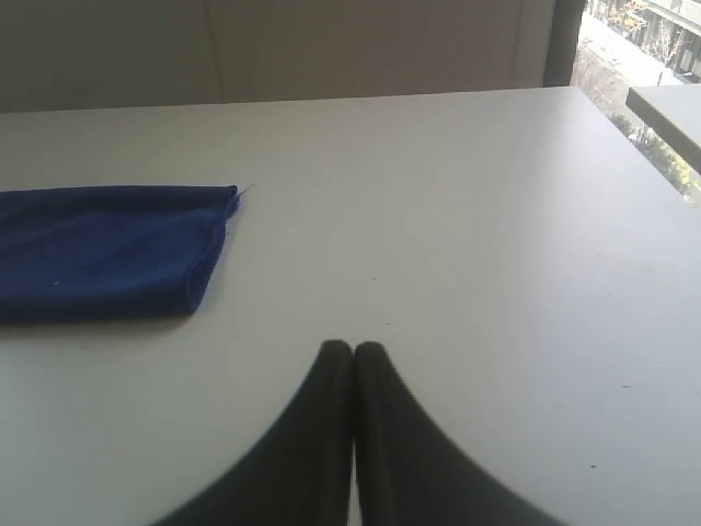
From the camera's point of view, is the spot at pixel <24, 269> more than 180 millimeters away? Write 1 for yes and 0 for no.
1
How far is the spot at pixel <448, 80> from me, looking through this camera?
1065 millimeters
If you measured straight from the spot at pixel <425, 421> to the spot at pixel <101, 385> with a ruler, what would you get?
304 millimeters
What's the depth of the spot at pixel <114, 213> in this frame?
472 millimeters
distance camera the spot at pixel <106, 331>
372 millimeters
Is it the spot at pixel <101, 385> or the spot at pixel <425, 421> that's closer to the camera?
the spot at pixel <425, 421>
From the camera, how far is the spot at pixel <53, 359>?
353 millimeters
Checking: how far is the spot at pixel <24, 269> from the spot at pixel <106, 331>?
98 millimeters
